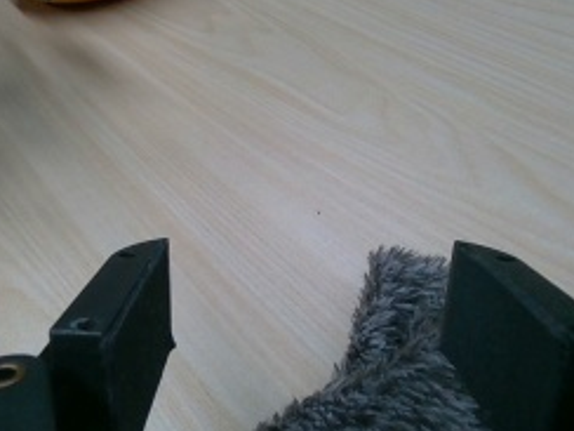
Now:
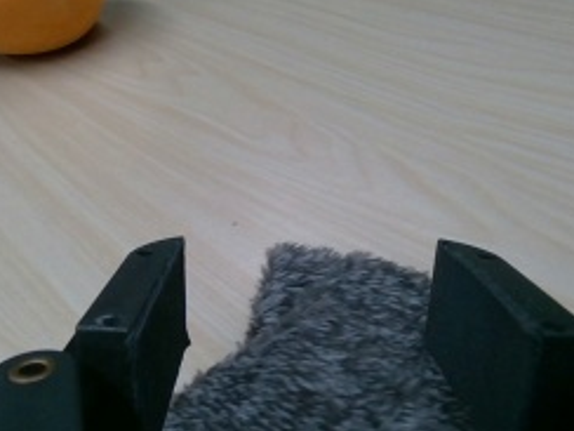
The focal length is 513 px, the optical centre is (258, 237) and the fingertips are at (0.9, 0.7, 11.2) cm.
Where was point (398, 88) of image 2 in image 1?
[507, 66]
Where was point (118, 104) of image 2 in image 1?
[182, 60]
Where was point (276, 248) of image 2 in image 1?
[380, 252]
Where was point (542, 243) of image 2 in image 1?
out of view
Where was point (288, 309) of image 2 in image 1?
[398, 332]
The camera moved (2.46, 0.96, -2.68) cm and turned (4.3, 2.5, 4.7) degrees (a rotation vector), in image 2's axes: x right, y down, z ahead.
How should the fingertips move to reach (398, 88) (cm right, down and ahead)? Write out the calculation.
In image 1: (507, 66)
Lens distortion: small
With the camera's turn undone = (507, 66) rotated by (-4.3, -2.5, -4.7) degrees = (462, 93)
Disparity in x = 462 - 398 = 64 px
Pixels from centre = 462 - 258 = 204 px
Depth = (focal length · move right - pixels from centre · move ahead) / disparity = (513 · 2.46 - 204 · (-2.68)) / 64 = (1261.98 - (-546.72)) / 64 = 1808.7 / 64 = 28.3 cm
Right of the camera = (x - centre x) · depth / focal length = (398 - 258) · 28.3 / 513 = 7.7 cm
Down from the camera = (y - centre y) · depth / focal length = (88 - 237) · 28.3 / 513 = -8.2 cm
From the fingertips = (right, down, depth) - fingertips = (7.7, -8.2, 28.3) - (0.9, 0.7, 11.2) = (6.8, -8.9, 17.1) cm
Between the fingers? no
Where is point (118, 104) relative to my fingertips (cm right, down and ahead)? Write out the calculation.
In image 1: (182, 60)
Lens distortion: small
With the camera's turn undone = (182, 60) rotated by (-4.3, -2.5, -4.7) degrees = (148, 108)
Disparity in x = 148 - 118 = 30 px
Pixels from centre = 148 - 258 = -110 px
Depth = (focal length · move right - pixels from centre · move ahead) / disparity = (513 · 2.46 - (-110) · (-2.68)) / 30 = (1261.98 - 294.8) / 30 = 967.18 / 30 = 32.2 cm
Right of the camera = (x - centre x) · depth / focal length = (118 - 258) · 32.2 / 513 = -8.8 cm
Down from the camera = (y - centre y) · depth / focal length = (104 - 237) · 32.2 / 513 = -8.3 cm
From the fingertips = (right, down, depth) - fingertips = (-8.8, -8.3, 32.2) - (0.9, 0.7, 11.2) = (-9.7, -9.0, 21.0) cm
Between the fingers? no
